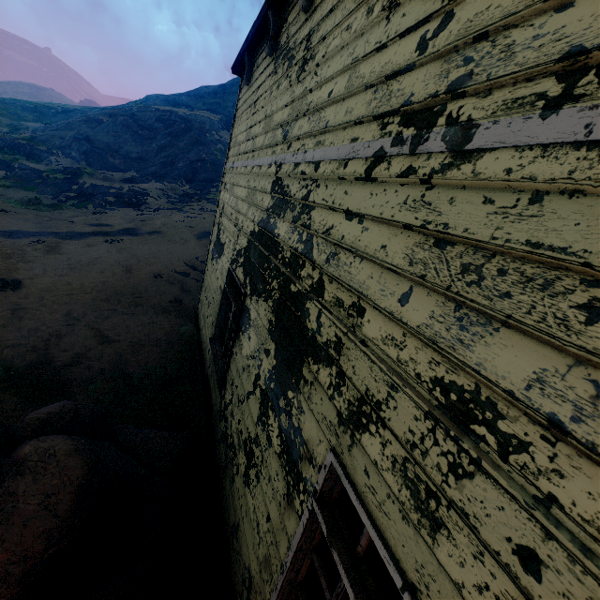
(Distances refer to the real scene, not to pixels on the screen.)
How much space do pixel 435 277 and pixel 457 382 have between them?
42 centimetres

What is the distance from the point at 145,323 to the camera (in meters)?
9.26

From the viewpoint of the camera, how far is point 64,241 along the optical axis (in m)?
12.9

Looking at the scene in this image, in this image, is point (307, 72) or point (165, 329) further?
point (165, 329)

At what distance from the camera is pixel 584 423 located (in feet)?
2.52

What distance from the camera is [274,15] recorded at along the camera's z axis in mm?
4297

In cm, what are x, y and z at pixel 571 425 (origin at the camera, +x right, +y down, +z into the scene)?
(72, 33, 79)

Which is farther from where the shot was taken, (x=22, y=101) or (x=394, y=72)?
(x=22, y=101)

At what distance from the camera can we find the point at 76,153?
2780 cm

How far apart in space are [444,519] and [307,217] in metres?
2.14

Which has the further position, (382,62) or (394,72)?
(382,62)

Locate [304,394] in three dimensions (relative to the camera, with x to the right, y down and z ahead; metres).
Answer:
(0.03, 0.67, 2.13)

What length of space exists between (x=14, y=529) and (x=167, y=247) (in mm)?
13332

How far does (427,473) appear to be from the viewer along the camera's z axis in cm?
117

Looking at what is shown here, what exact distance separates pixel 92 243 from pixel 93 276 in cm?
342

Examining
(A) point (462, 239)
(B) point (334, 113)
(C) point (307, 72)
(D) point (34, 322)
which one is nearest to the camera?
(A) point (462, 239)

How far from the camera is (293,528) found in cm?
202

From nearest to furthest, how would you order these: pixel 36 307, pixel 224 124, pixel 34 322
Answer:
pixel 34 322, pixel 36 307, pixel 224 124

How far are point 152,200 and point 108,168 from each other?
38.4 feet

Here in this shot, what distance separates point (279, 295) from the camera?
288cm

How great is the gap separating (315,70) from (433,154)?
218cm

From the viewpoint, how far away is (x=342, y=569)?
4.80 feet

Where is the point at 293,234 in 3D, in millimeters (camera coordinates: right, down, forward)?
(-56, -599, 2758)
